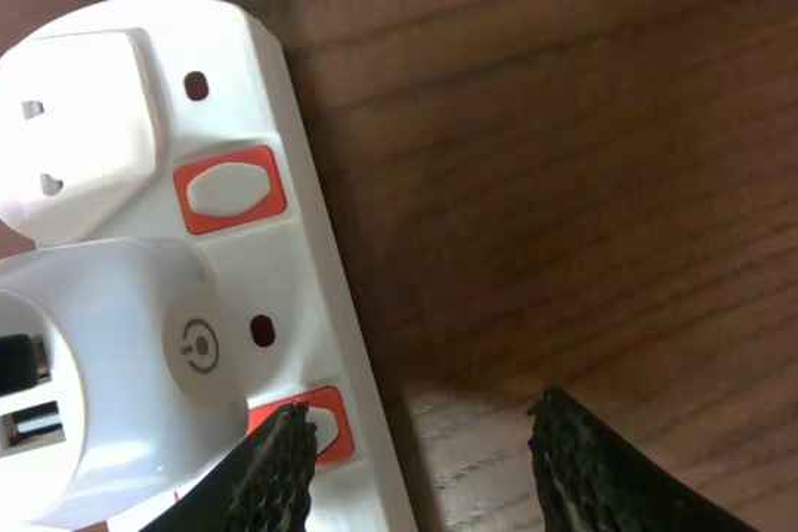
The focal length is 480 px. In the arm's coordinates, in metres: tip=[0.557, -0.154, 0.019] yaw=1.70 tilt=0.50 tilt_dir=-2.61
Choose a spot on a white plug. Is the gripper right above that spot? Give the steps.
White plug: pixel (62, 110)
Where the gripper would land: (425, 407)
Error right in the picture ≈ -0.076 m
Error up in the picture ≈ 0.069 m
Picture right, in the arm's axes = (cos(yaw), sin(yaw)) = (cos(1.70), sin(1.70)) = (-0.129, 0.992)
Picture up, in the arm's axes = (-sin(yaw), cos(yaw)) = (-0.992, -0.129)
Move = error right · picture right + error up · picture up = -0.076 · (-0.129, 0.992) + 0.069 · (-0.992, -0.129) = (-0.059, -0.084) m
Target = tip + move = (0.557, -0.154) + (-0.059, -0.084) = (0.498, -0.238) m
Length of the move = √((-0.059)² + (-0.084)²) = 0.103 m
Lined up (within 0.02 m)? 0.103 ≥ 0.02, so no
